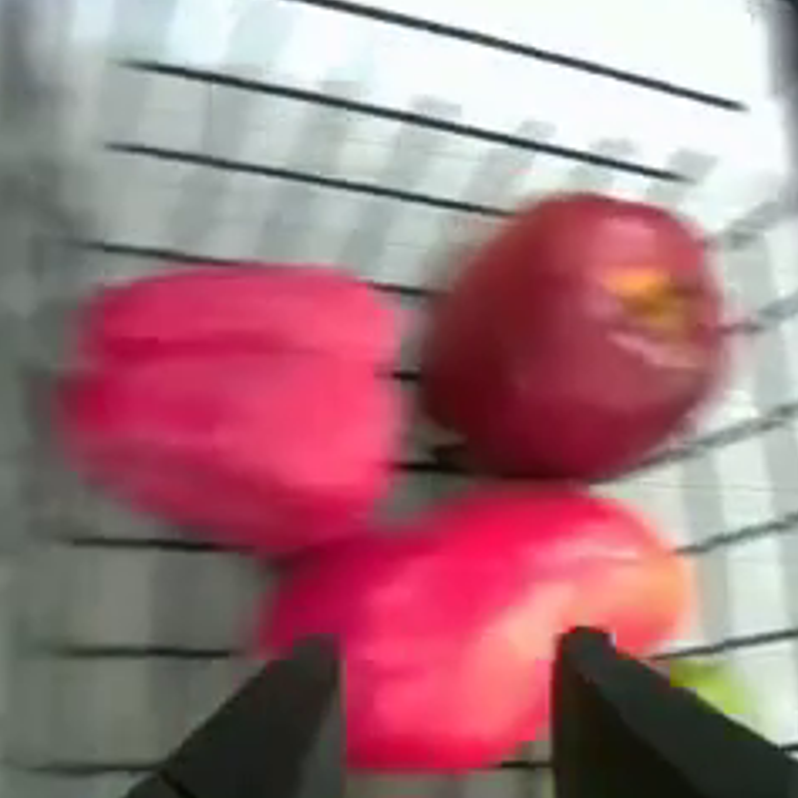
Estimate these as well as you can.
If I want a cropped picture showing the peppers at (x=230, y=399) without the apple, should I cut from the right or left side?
right
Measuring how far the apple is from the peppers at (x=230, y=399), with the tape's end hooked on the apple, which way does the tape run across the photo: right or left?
left
